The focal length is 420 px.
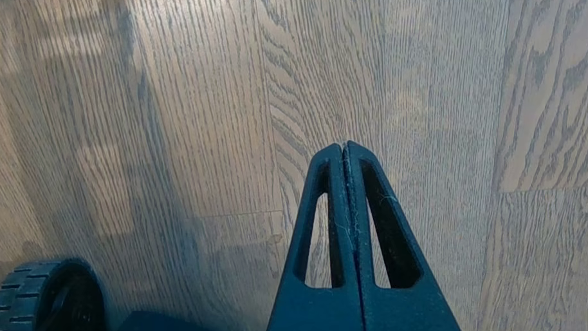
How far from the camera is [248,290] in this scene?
0.548 m

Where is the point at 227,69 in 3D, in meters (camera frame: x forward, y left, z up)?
(0.441, 0.070, 0.100)

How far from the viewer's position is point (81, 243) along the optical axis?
1.744ft

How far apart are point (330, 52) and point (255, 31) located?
8.0 cm

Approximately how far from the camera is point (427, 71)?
1.408ft

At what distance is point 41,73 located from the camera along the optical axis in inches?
17.74

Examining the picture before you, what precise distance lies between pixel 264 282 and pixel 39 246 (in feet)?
0.953

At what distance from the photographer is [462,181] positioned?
1.548ft

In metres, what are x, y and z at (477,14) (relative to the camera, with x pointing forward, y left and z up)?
(0.406, -0.182, 0.150)

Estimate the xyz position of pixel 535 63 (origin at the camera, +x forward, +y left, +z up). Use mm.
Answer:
(421, -251, 106)

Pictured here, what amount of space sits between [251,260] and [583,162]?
41.2cm

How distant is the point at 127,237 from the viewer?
20.71 inches

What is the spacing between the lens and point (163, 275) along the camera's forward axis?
0.545 metres

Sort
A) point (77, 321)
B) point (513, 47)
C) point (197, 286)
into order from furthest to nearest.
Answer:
1. point (197, 286)
2. point (77, 321)
3. point (513, 47)

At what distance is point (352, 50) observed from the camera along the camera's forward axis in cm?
42.6

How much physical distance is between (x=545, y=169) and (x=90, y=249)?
0.563 m

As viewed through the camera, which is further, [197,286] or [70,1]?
[197,286]

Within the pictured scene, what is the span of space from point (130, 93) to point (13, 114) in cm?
13.5

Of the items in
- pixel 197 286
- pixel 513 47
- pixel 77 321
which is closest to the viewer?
pixel 513 47

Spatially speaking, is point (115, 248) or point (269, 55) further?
point (115, 248)

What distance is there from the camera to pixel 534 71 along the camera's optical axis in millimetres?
424

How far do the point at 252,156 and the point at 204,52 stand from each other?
12.3 cm

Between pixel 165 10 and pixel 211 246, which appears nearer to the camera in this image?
pixel 165 10
